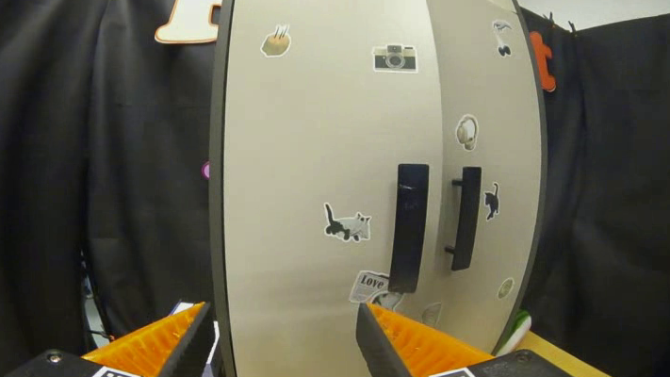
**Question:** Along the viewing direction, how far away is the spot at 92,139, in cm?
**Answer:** Looks like 54.1 cm.

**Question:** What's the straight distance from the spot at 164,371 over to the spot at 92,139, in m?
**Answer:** They're about 0.729 m apart.

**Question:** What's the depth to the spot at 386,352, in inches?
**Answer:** 4.1 in.

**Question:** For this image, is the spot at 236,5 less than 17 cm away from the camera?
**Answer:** no

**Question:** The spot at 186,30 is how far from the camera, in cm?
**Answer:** Maybe 58.9 cm.

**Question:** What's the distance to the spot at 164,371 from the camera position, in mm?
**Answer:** Roughly 73 mm.

